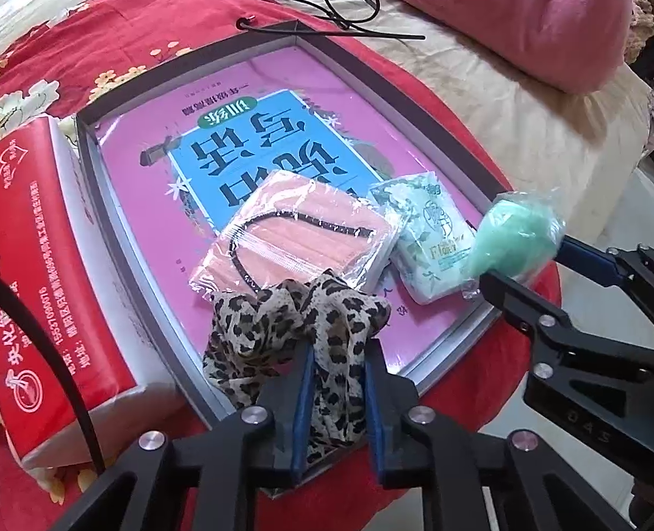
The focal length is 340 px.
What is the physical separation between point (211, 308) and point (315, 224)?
0.076 metres

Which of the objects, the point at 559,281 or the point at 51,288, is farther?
the point at 559,281

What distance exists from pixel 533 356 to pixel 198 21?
0.456 meters

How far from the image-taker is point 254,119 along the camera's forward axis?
0.790 feet

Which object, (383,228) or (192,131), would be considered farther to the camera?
(192,131)

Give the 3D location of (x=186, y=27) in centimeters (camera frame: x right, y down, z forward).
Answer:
(-17.2, -28.2, 30.2)

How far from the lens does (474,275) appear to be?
0.558 ft

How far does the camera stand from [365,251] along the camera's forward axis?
0.568 ft

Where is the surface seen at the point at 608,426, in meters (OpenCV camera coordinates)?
(0.096, 0.056, 0.076)

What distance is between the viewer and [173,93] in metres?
0.243

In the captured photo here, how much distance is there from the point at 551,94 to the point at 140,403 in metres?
0.523

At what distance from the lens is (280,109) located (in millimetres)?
248

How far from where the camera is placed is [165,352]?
5.81 inches

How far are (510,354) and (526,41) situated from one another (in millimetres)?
366

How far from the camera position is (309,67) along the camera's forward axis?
273mm

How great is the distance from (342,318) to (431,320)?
0.324ft

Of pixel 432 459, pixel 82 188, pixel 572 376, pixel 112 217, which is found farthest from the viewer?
pixel 112 217

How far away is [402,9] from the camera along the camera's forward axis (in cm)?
38.1

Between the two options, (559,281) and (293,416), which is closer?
(293,416)

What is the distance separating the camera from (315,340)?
11.5cm

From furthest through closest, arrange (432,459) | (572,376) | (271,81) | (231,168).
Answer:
(271,81) → (231,168) → (572,376) → (432,459)

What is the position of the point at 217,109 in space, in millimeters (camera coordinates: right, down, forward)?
(-89, -126, 242)

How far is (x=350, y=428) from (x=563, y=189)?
30.4cm
